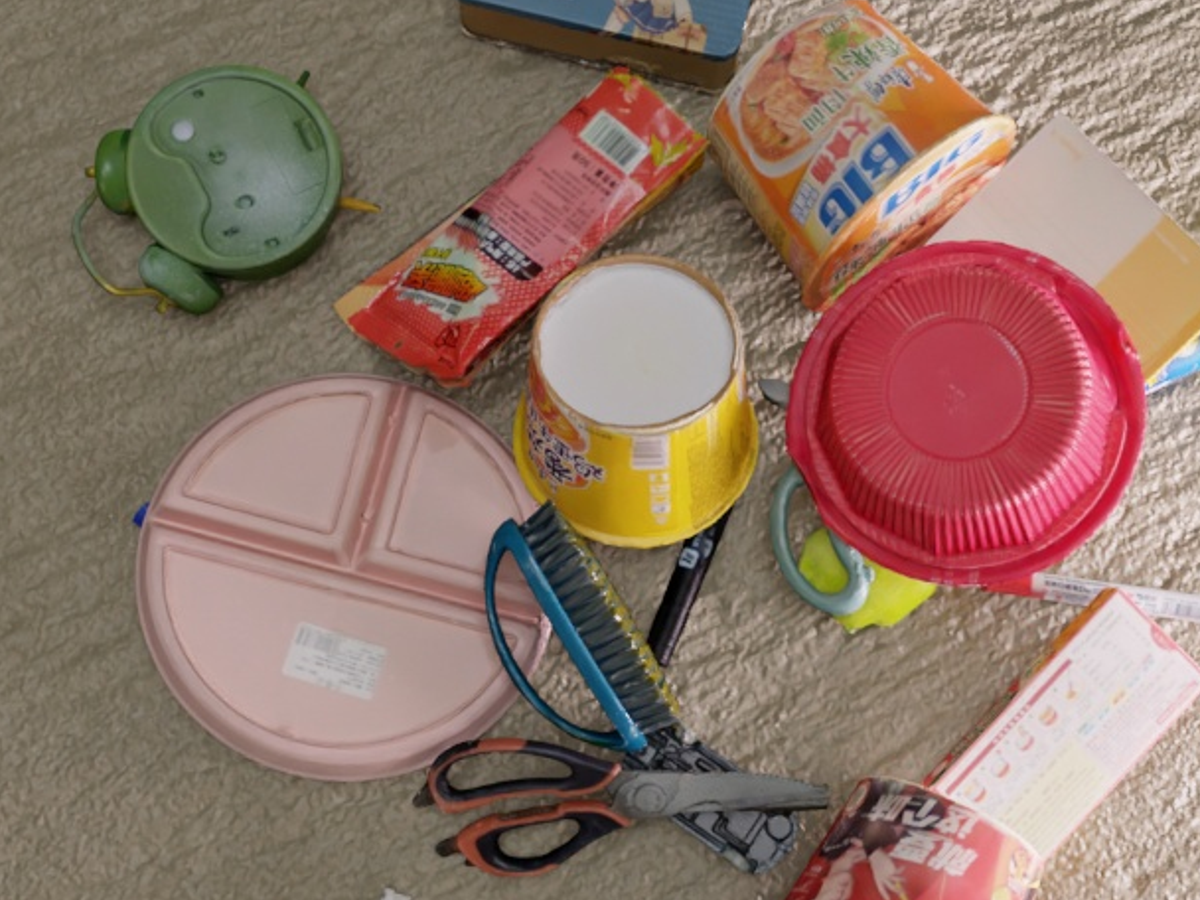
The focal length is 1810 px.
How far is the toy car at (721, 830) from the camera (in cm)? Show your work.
Opposite edges: (648, 735), (782, 860)
True size parallel to the image plane ≈ 10.1 cm
Size in pixels = √((782 − 648)² + (860 − 735)²) = 183 px
Distance from the camera = focal length × true size ÷ size in pixels = 1810 × 10.1 ÷ 183 = 99.9 cm
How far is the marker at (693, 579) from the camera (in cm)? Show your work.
Opposite edges: (730, 509), (665, 666)
True size parallel to the image plane ≈ 9.6 cm
Size in pixels = √((730 − 665)² + (666 − 509)²) = 170 px
Distance from the camera = focal length × true size ÷ size in pixels = 1810 × 9.6 ÷ 170 = 102.2 cm
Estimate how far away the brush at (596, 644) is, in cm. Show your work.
Opposite edges: (503, 521), (641, 754)
True size parallel to the image plane ≈ 14.6 cm
Size in pixels = √((641 − 503)² + (754 − 521)²) = 271 px
Distance from the camera = focal length × true size ÷ size in pixels = 1810 × 14.6 ÷ 271 = 97.5 cm
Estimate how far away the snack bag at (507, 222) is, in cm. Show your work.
Opposite edges: (385, 353), (662, 98)
True size parallel to the image plane ≈ 20.9 cm
Size in pixels = √((662 − 385)² + (353 − 98)²) = 377 px
Distance from the camera = focal length × true size ÷ size in pixels = 1810 × 20.9 ÷ 377 = 100.3 cm
